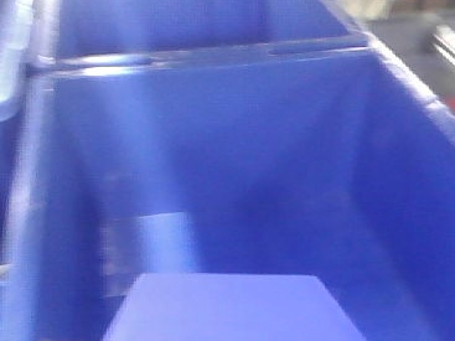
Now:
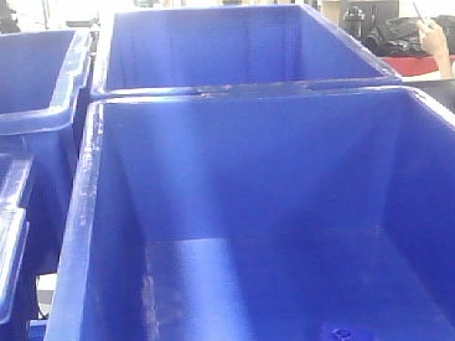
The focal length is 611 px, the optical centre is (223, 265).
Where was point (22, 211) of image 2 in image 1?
out of view
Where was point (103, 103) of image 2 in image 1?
[51, 77]
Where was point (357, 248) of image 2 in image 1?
[324, 219]
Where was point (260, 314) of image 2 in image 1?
hidden
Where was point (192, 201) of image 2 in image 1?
[152, 176]
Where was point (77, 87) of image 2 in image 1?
[21, 64]
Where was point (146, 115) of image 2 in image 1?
[97, 90]
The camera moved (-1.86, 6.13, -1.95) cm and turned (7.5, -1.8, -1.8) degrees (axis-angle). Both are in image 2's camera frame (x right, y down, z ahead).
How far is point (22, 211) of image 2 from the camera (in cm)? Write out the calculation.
Same point in image 1: out of view, so can't triangulate
Depth by eye ≈ 42.9 cm
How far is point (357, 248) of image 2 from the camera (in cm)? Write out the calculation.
Same point in image 1: (324, 219)
Lens distortion: small
With the camera's turn undone = (324, 219) rotated by (-7.5, 1.8, 1.8) degrees = (344, 303)
Shift in y = 303 - 248 = 55 px
Pixels from centre = 303 - 265 = 38 px
Depth = (focal length · move down - pixels from centre · move ahead) / shift = (611 · 6.13 - 38 · (-1.95)) / 55 = (3745.43 - (-74.1)) / 55 = 3819.53 / 55 = 69.4 cm
